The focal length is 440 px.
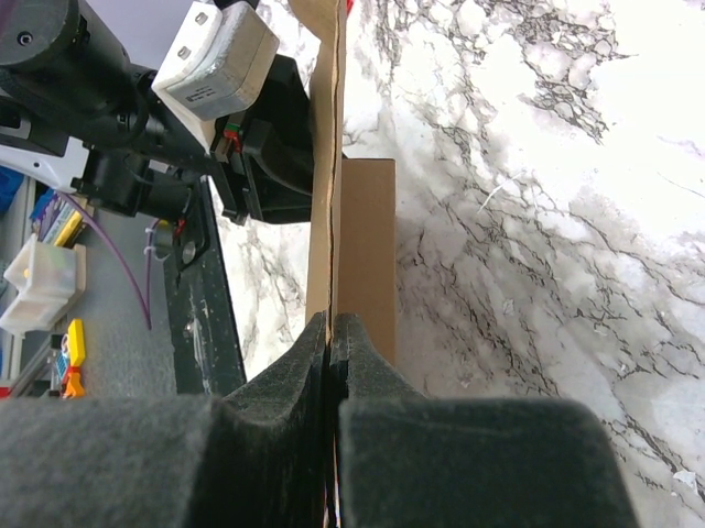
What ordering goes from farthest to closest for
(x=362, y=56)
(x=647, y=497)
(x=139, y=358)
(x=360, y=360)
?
1. (x=139, y=358)
2. (x=362, y=56)
3. (x=647, y=497)
4. (x=360, y=360)

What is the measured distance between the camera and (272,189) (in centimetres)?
29.2

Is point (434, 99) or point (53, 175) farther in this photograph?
point (53, 175)

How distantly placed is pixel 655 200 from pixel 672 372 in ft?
0.31

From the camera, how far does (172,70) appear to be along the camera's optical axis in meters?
0.18

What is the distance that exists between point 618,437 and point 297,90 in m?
0.27

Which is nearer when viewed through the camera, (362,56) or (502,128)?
(502,128)

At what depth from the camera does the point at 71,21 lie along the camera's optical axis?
189 millimetres

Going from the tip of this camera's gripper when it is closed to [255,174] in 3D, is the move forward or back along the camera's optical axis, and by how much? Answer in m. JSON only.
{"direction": "forward", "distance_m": 0.107}

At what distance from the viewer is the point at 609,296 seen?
0.807ft

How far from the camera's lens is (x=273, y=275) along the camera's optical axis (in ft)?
1.49

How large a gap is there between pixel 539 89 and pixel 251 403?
0.31 meters

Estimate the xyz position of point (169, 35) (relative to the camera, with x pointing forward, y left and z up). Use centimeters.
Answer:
(70.6, 30.5, 37.9)

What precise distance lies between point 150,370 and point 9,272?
0.48m

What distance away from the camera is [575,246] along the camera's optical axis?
0.26 meters

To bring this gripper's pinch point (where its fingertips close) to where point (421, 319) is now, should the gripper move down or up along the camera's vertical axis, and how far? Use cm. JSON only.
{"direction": "down", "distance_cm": 2.2}

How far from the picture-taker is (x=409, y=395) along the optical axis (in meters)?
0.08

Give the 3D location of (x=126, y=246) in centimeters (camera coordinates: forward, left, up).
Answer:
(74.0, 39.2, 3.3)

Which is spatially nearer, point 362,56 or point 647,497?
point 647,497

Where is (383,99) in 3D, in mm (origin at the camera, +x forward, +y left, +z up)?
(401, -27, 155)

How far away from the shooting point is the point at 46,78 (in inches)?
7.84

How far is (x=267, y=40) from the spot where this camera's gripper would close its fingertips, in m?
0.13

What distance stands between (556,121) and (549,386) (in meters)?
0.17

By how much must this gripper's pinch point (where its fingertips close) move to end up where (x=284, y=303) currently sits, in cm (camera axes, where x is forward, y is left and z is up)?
(28.5, 6.3, -1.9)

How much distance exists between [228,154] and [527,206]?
193 mm

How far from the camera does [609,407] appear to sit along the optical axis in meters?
0.23

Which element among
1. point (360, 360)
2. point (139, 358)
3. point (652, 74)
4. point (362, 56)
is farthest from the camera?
point (139, 358)
